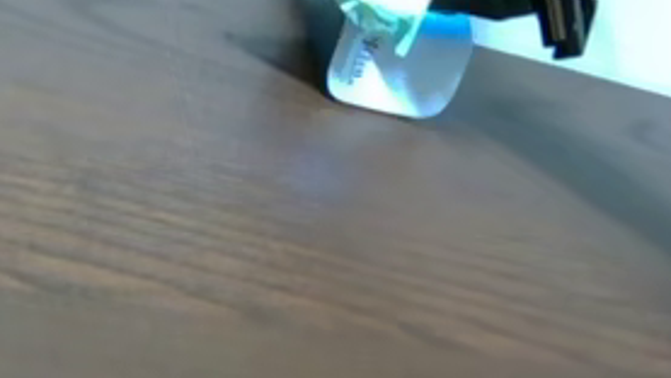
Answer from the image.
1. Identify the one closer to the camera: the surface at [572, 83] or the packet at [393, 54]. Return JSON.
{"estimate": "packet at [393, 54]"}
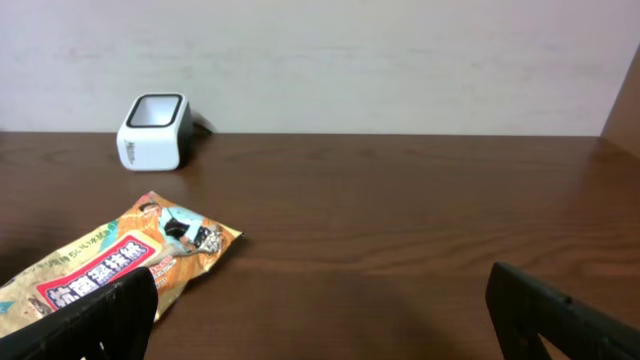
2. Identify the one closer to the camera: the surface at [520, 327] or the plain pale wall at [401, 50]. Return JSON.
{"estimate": "surface at [520, 327]"}
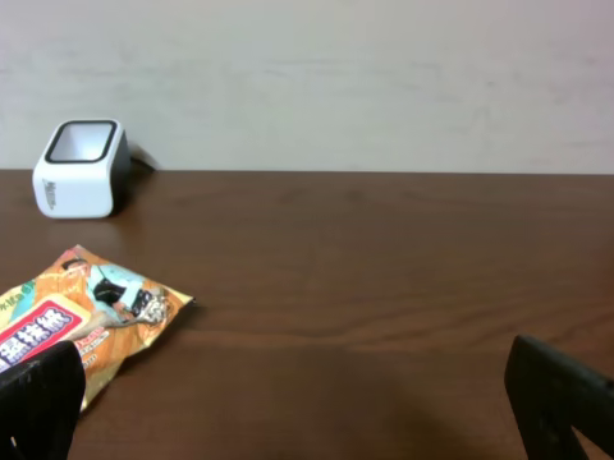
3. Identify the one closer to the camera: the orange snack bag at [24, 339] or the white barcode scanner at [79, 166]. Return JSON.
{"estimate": "orange snack bag"}
